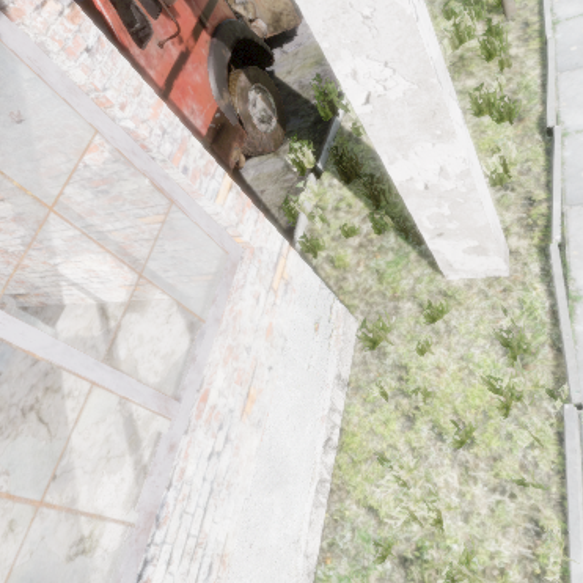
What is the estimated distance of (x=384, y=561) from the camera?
13.7 ft

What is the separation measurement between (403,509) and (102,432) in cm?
269

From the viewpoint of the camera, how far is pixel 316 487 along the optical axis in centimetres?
449

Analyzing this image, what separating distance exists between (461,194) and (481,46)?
3.44 metres

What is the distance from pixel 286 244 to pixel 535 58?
4.32 meters

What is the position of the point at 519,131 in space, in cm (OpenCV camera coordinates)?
(261, -185, 554)

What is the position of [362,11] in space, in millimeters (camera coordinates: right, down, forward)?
(406, -1602, 2726)

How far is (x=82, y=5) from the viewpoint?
7148 mm

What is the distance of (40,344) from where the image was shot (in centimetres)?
253

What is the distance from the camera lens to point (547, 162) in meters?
5.16

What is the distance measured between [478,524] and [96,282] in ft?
13.5

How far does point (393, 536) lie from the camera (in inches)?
166

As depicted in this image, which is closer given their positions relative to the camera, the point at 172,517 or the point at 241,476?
the point at 172,517

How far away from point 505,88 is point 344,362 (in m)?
3.94

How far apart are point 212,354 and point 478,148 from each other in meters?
4.08

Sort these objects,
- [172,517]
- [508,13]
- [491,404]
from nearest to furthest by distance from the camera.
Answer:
[172,517]
[491,404]
[508,13]

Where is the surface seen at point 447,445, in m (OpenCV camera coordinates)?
(1.32, 1.28, 4.34)

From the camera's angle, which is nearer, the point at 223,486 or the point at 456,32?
the point at 223,486

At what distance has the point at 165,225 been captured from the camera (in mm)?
3879

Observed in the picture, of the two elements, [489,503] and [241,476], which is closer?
[241,476]

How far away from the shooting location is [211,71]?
6.12 m

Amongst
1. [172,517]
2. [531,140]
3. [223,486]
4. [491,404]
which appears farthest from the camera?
[531,140]

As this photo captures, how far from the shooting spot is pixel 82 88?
2.73 m
